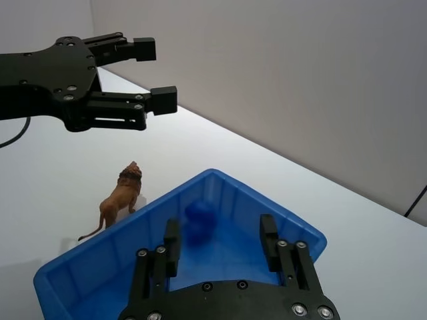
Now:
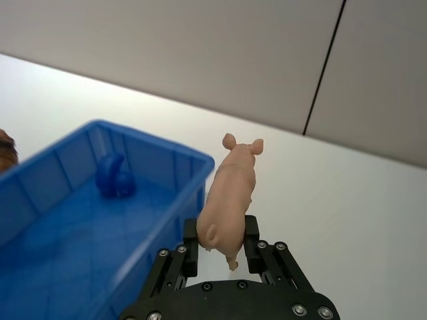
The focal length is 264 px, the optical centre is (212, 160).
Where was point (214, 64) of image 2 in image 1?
[321, 127]
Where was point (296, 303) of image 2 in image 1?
on the gripper
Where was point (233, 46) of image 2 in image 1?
[348, 115]
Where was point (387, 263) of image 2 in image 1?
out of view
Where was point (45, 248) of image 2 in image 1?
hidden
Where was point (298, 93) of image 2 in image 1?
[411, 174]
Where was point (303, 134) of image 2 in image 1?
[405, 216]
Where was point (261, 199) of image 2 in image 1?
[360, 283]
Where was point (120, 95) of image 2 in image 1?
[220, 135]
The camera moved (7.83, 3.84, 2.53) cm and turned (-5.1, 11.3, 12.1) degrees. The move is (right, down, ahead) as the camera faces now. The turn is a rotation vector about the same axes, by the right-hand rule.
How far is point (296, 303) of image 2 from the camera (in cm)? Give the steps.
Same point in image 1: it moves with the camera, so can't triangulate
Estimated depth: about 10.2 cm
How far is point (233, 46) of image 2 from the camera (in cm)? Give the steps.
Same point in image 1: (348, 115)
Lens distortion: small
Corrected for the turn = (348, 115) rotated by (5.1, -11.3, -12.1) degrees = (276, 74)
Parallax in x = 276 - 233 = 43 px
Pixels from centre = 276 - 212 = 64 px
Depth = (focal length * move right - pixels from centre * move ahead) / parallax = (264 * 7.83 - 64 * 2.53) / 43 = (2067.12 - 161.92) / 43 = 1905.2 / 43 = 44.3 cm
